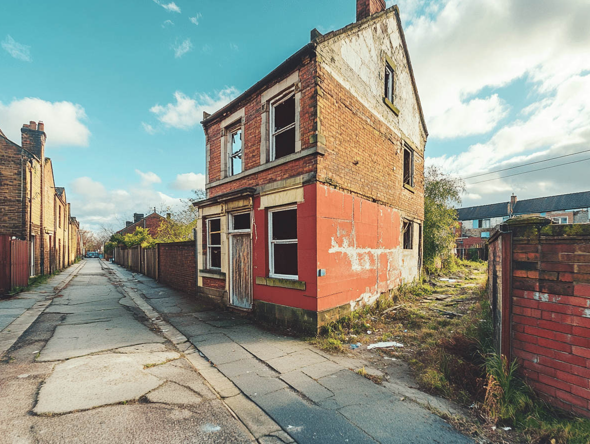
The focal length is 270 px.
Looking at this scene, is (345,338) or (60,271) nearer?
(345,338)

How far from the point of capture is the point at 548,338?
9.69 ft

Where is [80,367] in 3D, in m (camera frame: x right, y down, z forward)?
(-3.36, 2.28, 4.25)

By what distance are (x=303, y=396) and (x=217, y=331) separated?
338cm

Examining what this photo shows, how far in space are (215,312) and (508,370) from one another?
706cm

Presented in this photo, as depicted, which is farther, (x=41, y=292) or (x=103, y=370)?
(x=41, y=292)

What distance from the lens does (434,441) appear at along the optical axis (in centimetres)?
267

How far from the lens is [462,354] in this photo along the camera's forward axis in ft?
14.1

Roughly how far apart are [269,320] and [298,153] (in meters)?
4.22

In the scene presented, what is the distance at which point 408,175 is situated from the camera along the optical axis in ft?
38.1

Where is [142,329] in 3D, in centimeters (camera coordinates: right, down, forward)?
(-363, 256, 642)

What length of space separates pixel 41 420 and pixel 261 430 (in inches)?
93.6

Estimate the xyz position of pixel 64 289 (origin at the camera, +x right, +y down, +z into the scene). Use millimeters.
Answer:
(-10796, 3137, 12662)

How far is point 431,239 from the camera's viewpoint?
14679mm

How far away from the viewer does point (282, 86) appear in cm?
683

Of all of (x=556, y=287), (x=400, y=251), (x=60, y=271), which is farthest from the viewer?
(x=60, y=271)

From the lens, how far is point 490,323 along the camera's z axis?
4.89 metres

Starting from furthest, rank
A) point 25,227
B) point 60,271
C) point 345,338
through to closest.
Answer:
point 60,271
point 25,227
point 345,338

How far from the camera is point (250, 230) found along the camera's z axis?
749cm

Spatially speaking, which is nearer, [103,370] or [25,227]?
[103,370]

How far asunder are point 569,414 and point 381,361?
2.37 metres

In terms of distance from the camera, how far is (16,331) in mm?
6011

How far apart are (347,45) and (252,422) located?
330 inches
